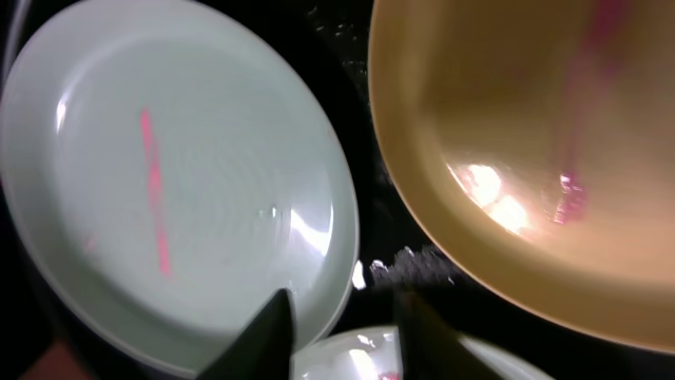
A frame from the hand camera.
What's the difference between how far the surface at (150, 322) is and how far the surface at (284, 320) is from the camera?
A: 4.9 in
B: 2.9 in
A
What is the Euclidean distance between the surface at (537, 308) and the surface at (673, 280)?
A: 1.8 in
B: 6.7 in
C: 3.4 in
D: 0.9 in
A
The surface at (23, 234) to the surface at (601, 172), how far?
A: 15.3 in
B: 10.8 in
B
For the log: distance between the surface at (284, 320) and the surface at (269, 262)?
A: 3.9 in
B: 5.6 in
A
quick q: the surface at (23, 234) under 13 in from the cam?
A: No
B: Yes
B
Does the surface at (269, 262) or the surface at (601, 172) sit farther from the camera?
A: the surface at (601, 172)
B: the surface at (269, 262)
B
